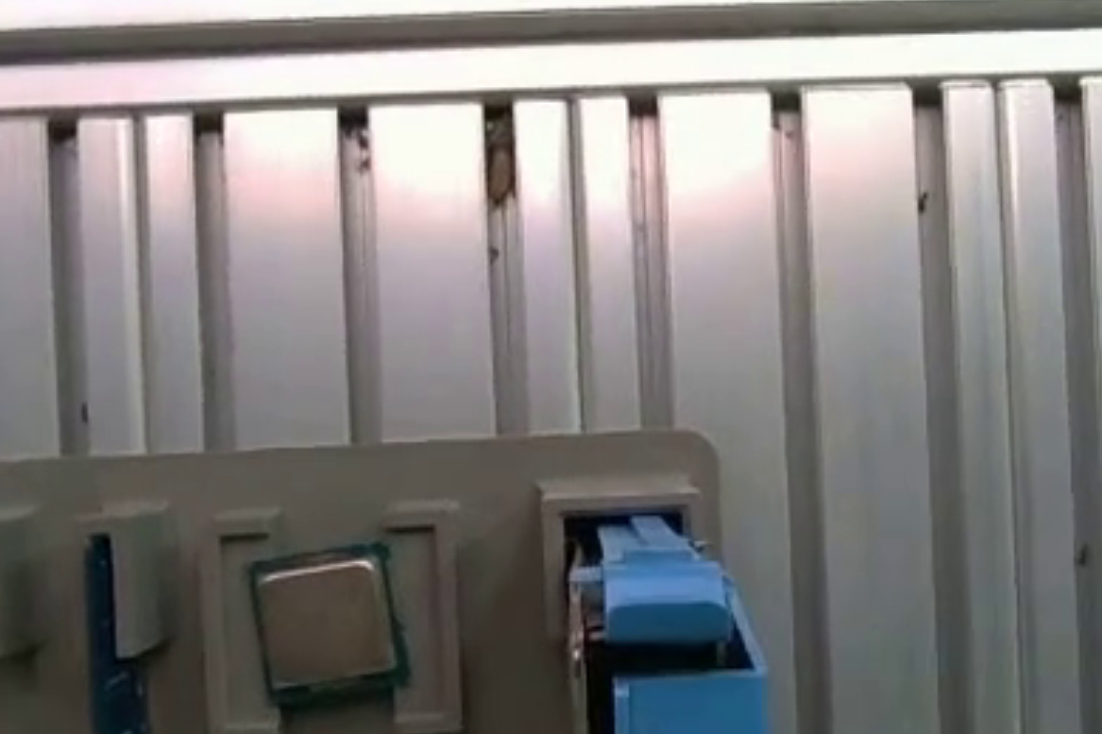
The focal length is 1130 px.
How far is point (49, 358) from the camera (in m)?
0.306
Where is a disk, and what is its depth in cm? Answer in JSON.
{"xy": [686, 729], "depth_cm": 15.0}
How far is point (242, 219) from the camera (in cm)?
30.8
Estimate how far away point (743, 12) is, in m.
0.313
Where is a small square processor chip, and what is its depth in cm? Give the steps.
Pixel: (327, 624)
Opposite edges: (316, 553), (340, 693)
Span in the image = sqrt((340 - 316)**2 + (693 - 553)**2) = 142 px
True span ~ 3.6 cm
Distance = focal length * true span / span in the image = 1130 * 3.6 / 142 = 28.6 cm
